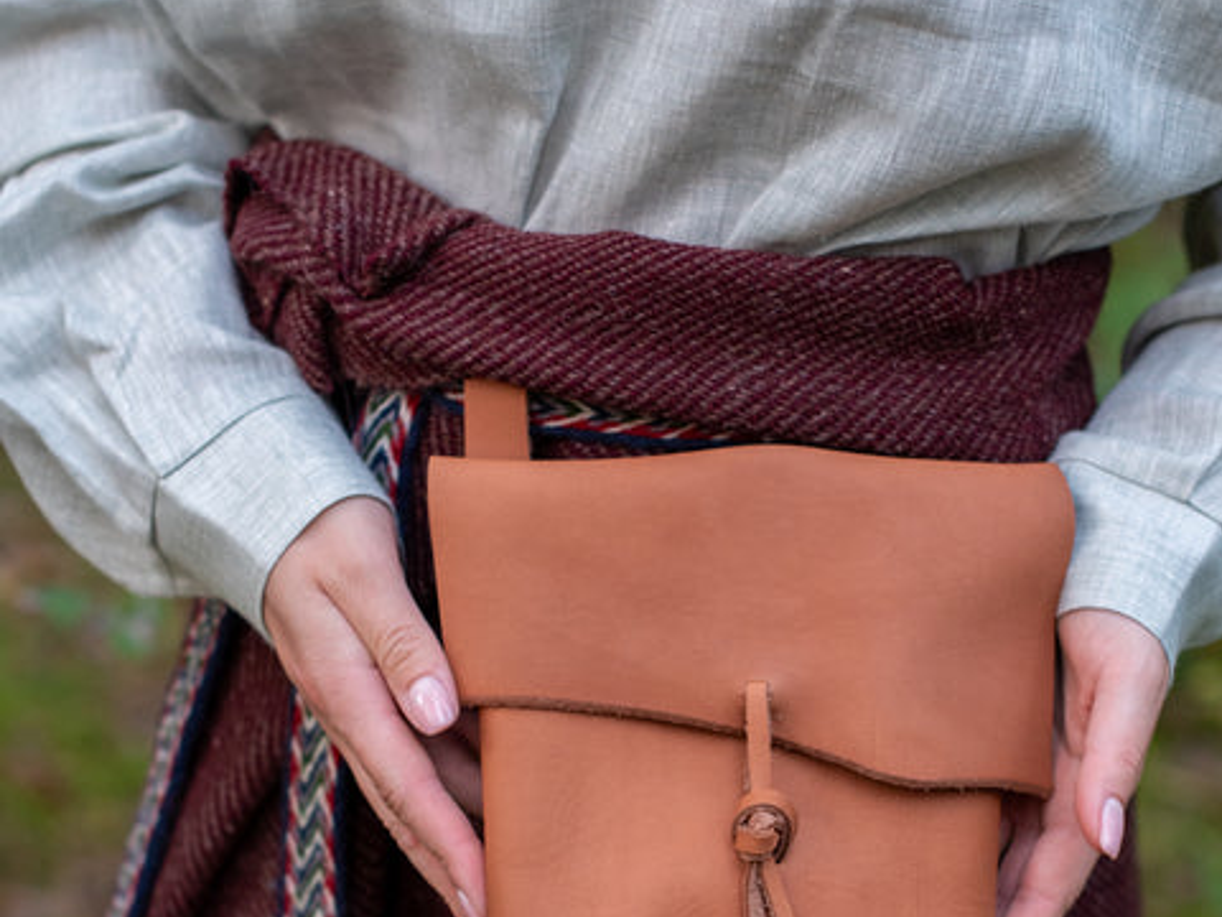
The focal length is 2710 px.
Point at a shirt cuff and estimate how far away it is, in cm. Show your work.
Pixel: (255, 497)
Opposite edges: (176, 574), (334, 419)
Size in the image = √((334 − 176)² + (574 − 419)²) = 221 px
Actual size ≈ 7.0 cm
Distance = focal length × actual size ÷ size in the image = 2710 × 7.0 ÷ 221 = 85.8 cm
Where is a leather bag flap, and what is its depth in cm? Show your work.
Pixel: (767, 597)
Opposite edges: (436, 561), (1052, 632)
Size in the image = √((1052 − 436)² + (632 − 561)²) = 620 px
Actual size ≈ 18.7 cm
Distance = focal length × actual size ÷ size in the image = 2710 × 18.7 ÷ 620 = 81.7 cm
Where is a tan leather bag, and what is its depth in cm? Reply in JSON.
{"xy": [742, 757], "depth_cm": 81.8}
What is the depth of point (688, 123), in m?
0.829
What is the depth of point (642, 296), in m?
0.830
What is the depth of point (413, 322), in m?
0.842
